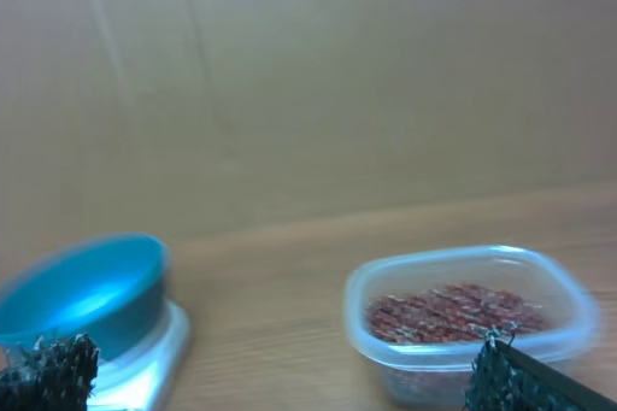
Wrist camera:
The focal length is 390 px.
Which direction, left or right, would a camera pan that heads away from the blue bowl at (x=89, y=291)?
right
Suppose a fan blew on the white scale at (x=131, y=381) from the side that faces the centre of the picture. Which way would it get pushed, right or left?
left
